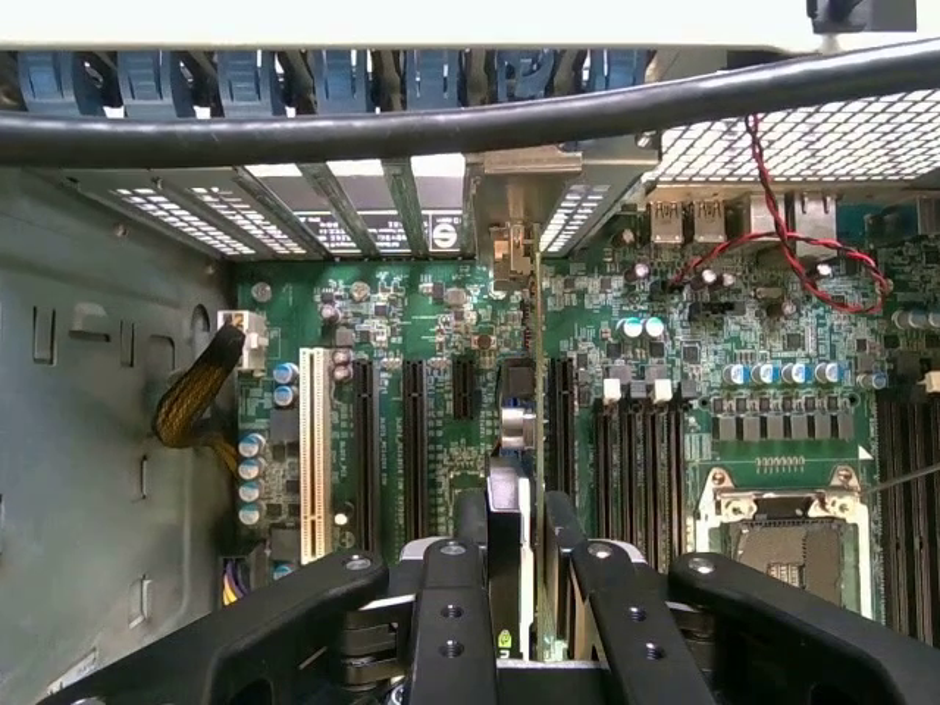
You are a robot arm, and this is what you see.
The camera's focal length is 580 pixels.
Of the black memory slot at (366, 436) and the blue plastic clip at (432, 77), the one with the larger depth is the black memory slot.
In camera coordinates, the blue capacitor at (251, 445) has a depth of 237 mm.
